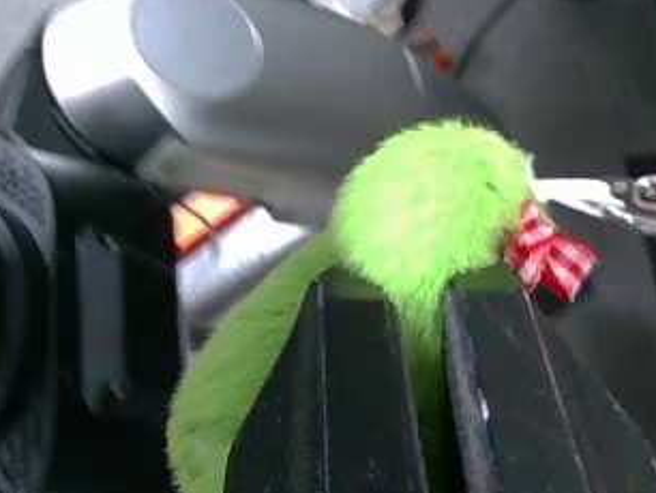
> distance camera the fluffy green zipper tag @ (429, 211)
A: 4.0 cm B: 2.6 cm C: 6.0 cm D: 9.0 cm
D
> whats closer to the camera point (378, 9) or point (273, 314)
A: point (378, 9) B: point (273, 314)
B
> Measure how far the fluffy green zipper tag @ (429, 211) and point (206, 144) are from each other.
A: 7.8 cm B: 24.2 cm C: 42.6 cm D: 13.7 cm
B
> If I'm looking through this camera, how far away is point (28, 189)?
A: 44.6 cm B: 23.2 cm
B
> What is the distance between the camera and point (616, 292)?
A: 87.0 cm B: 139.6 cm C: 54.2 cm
A
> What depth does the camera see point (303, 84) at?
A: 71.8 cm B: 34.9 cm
B
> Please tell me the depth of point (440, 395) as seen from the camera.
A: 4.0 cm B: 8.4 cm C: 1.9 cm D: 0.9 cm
B
